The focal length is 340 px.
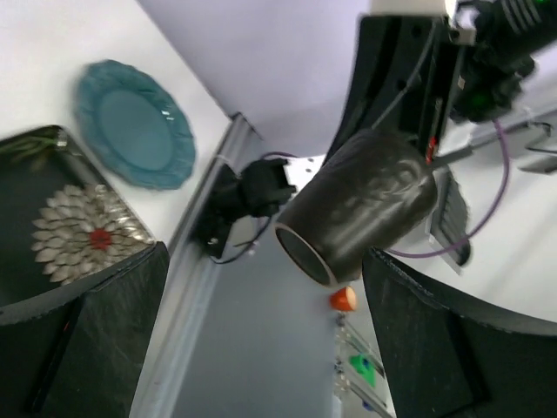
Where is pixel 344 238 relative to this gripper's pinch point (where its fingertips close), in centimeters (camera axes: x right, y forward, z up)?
(3.9, 1.9, 0.4)

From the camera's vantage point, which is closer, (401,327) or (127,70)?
(401,327)

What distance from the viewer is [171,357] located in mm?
440

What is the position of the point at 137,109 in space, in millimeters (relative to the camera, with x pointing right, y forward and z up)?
(-216, 525, 158)

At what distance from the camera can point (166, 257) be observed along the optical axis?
5.93 inches

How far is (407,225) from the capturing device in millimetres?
183

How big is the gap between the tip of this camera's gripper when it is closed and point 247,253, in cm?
50.7

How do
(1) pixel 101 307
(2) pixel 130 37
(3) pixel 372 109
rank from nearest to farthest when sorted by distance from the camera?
(1) pixel 101 307 < (3) pixel 372 109 < (2) pixel 130 37

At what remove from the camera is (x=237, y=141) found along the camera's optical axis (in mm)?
750

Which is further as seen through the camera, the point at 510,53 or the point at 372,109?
the point at 510,53

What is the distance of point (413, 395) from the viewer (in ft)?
0.304

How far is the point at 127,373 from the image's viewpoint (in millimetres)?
111

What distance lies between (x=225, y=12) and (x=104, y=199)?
45.6 centimetres

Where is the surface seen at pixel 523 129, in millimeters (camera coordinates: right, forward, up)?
(505, 690, 168)

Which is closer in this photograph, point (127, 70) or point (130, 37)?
point (127, 70)

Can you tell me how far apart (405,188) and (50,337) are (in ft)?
0.525

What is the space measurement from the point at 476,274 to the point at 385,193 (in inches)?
49.82

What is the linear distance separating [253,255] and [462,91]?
468 millimetres

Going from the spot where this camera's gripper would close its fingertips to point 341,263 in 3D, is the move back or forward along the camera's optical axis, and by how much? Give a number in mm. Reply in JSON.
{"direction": "forward", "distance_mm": 20}

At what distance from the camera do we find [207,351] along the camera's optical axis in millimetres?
492

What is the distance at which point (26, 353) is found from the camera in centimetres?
6.7

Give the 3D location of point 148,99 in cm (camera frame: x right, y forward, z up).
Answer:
(-20.8, 54.8, 18.0)

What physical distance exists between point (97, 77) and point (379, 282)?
0.489m

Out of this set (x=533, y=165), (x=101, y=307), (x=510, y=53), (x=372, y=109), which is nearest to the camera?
(x=101, y=307)

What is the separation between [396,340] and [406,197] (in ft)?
0.297

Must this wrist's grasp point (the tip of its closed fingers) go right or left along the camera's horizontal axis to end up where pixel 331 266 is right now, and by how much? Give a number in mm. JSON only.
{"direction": "right", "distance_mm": 33}

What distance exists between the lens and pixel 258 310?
62.3 cm
